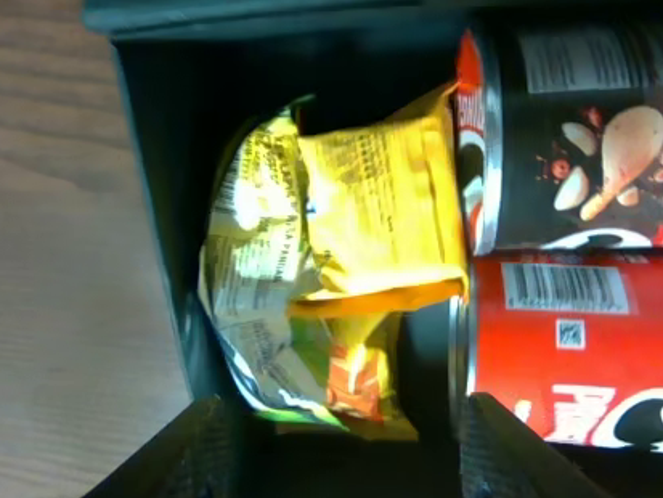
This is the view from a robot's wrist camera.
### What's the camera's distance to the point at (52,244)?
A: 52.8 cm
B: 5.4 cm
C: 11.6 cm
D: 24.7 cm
D

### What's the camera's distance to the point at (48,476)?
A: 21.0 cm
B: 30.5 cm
B

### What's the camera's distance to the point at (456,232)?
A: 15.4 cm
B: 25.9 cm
A

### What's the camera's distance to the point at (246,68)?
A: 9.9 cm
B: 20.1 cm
B

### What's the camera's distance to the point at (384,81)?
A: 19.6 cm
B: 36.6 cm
A

